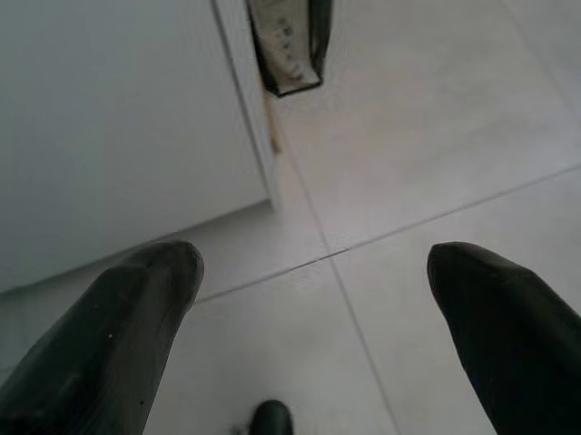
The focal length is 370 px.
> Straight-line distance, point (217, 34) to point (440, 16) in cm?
74.4
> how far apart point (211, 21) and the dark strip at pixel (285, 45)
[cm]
46.1
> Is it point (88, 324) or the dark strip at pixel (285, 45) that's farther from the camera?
dark strip at pixel (285, 45)
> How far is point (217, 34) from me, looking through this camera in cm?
29.6
